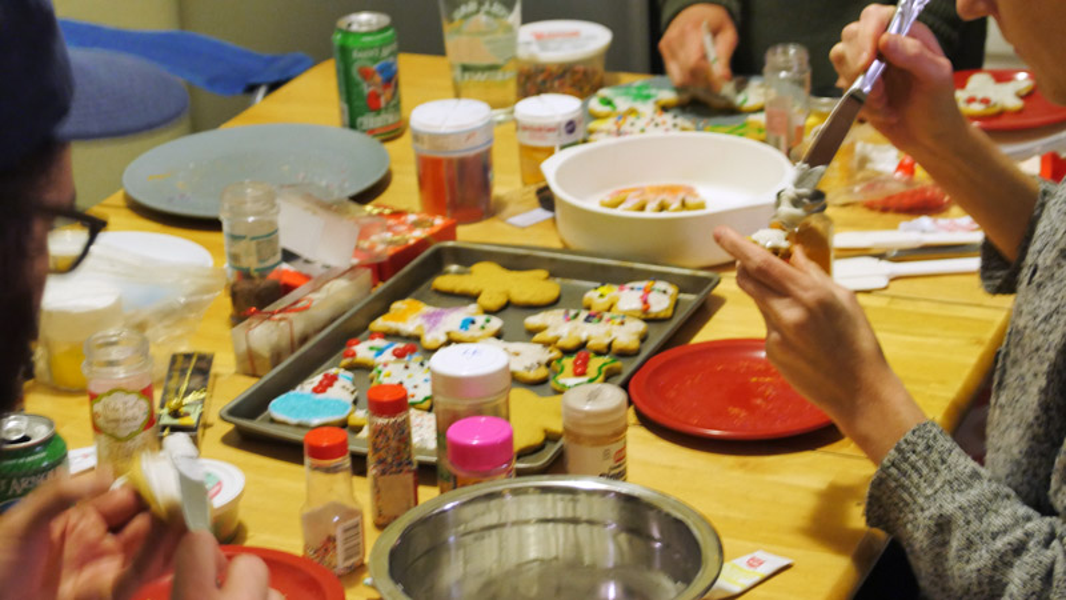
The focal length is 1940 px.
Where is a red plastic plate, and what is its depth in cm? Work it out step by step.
Location: (722, 394)
Endpoints: (634, 378), (829, 420)
Size in pixels = √((829 − 634)² + (420 − 378)²) = 199 px
True size ≈ 15.3 cm
Depth = focal length × true size / size in pixels = 1940 × 15.3 / 199 = 149.2 cm
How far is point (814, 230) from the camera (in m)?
1.512
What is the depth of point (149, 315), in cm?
157.8
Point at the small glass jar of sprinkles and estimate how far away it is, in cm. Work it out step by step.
Location: (391, 454)
Endpoints: (387, 384), (393, 520)
Size in pixels = √((393 − 387)² + (520 − 384)²) = 136 px
True size ≈ 9.3 cm
Depth = focal length × true size / size in pixels = 1940 × 9.3 / 136 = 132.7 cm
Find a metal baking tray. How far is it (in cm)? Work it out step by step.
Location: (513, 330)
Endpoints: (225, 406), (713, 274)
Size in pixels = √((713 − 225)² + (406 − 274)²) = 506 px
True size ≈ 42.6 cm
Depth = focal length × true size / size in pixels = 1940 × 42.6 / 506 = 163.3 cm
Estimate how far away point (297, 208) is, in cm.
166.2
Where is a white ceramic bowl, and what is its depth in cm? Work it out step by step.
Location: (664, 162)
Endpoints: (557, 202), (789, 183)
Size in pixels = √((789 − 557)² + (202 − 183)²) = 233 px
True size ≈ 21.6 cm
Depth = focal length × true size / size in pixels = 1940 × 21.6 / 233 = 179.8 cm
